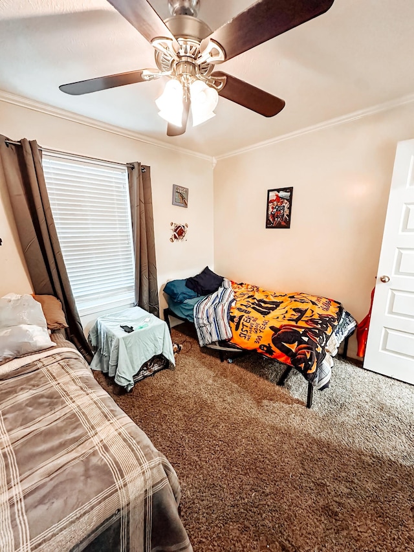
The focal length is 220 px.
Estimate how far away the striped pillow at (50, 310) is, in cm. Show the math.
Opposite edges: (44, 294), (61, 329)
True span: about 32.4 cm
Span in pixels = sqrt((61 - 44)^2 + (329 - 294)^2) = 39 px
Depth = focal length * true span / span in pixels = 220 * 32.4 / 39 = 182.8 cm
